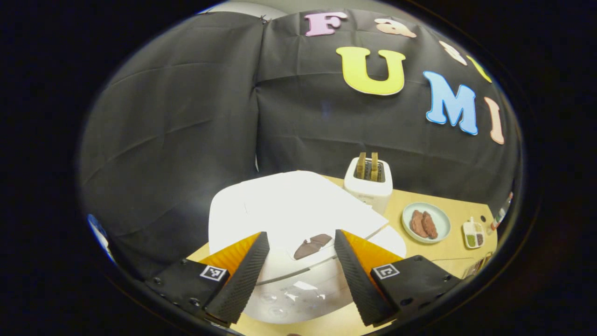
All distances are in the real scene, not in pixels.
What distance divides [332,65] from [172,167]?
37.68 inches

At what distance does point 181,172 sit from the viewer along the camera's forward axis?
57.7 cm

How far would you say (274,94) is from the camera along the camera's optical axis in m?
0.74

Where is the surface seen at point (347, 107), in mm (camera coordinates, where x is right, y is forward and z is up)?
(222, 604, 331)

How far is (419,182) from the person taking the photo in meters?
0.55

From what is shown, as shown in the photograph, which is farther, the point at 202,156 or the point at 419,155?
the point at 202,156

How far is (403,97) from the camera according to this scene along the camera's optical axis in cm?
45.8

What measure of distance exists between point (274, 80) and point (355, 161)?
68.4 centimetres

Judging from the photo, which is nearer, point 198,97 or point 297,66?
point 198,97

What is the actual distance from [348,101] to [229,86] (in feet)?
2.13

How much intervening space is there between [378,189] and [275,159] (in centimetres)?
69.1

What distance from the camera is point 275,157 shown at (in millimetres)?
908

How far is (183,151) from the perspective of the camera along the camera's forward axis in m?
0.56

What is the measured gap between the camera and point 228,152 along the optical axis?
0.79m

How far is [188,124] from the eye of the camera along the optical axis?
546mm

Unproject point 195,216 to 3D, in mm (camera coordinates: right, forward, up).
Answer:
(-606, 675, -306)

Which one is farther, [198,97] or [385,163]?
[198,97]

